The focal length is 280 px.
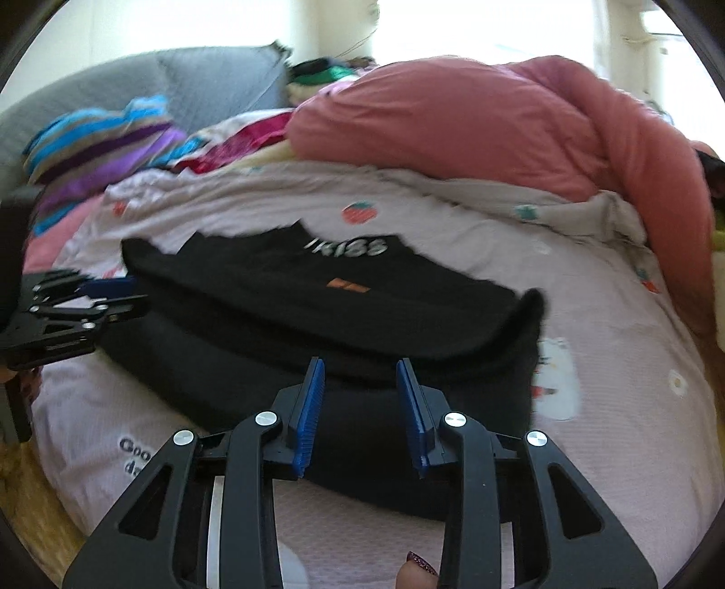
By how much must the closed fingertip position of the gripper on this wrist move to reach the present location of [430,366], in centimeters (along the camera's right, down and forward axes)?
(4.1, 0.5, 3.2)

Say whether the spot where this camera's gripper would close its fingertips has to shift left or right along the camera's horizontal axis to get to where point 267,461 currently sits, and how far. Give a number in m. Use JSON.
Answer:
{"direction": "left", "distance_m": 0.027}

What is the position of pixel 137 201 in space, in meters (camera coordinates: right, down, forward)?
(-0.517, -0.224, 0.463)

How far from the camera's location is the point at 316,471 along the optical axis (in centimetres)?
12.8

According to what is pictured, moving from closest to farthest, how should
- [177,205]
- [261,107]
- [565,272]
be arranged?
[565,272], [177,205], [261,107]

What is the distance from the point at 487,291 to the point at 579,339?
0.113 m

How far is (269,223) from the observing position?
1.284ft

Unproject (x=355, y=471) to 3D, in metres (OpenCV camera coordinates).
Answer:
(-0.002, 0.091, 0.125)

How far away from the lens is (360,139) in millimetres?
470

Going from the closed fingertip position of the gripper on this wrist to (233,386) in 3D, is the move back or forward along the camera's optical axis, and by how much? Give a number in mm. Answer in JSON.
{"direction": "forward", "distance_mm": 34}

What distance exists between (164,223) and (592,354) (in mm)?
653

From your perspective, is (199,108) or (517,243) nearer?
(517,243)

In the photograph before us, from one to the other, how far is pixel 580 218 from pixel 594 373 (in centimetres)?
27.5

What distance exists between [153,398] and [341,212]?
0.354 metres

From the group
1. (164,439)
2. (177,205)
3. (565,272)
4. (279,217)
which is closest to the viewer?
(164,439)

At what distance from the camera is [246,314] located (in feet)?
0.646

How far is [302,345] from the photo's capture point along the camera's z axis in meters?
0.185

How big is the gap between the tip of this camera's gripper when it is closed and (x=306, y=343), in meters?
0.067

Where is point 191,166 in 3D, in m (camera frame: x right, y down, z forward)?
(-0.497, -0.389, 0.645)

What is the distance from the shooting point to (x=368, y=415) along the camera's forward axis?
0.139 m

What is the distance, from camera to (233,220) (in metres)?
0.405

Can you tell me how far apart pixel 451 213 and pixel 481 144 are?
132 millimetres

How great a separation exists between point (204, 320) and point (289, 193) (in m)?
0.336

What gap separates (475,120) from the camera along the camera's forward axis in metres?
0.351

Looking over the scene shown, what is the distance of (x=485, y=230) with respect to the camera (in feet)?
1.179

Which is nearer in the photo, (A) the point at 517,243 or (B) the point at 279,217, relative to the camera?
(A) the point at 517,243
